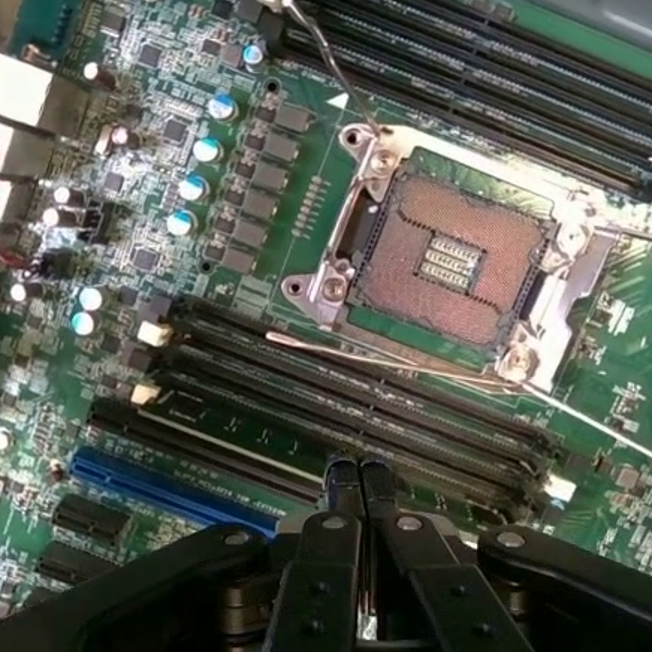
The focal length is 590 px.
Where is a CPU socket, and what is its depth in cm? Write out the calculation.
Pixel: (458, 254)
Opposite edges: (339, 217), (592, 289)
Size in the image = sqrt((592 - 339)^2 + (289 - 217)^2) = 263 px
Physical size ≈ 8.8 cm
Distance = focal length * physical size / size in the image = 590 * 8.8 / 263 = 19.7 cm
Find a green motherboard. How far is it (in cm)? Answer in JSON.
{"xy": [331, 157], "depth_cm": 20.4}
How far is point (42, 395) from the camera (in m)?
0.22
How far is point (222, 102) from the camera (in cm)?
19.4
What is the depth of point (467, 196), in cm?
20.2
